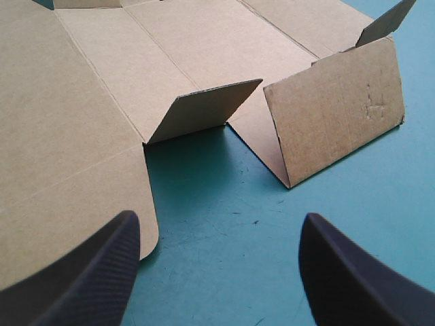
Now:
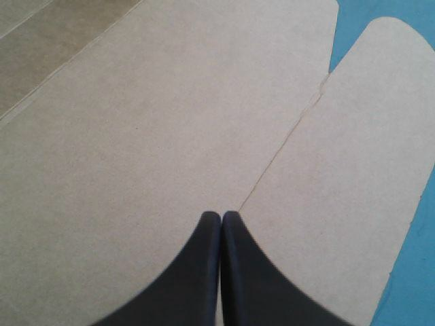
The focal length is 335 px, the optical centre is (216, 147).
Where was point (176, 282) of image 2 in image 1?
on the gripper
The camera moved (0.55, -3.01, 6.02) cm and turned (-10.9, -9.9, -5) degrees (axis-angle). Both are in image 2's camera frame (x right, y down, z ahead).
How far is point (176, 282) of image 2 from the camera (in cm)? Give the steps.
Same point in image 1: it moves with the camera, so can't triangulate
Estimated depth ≈ 7.5 cm
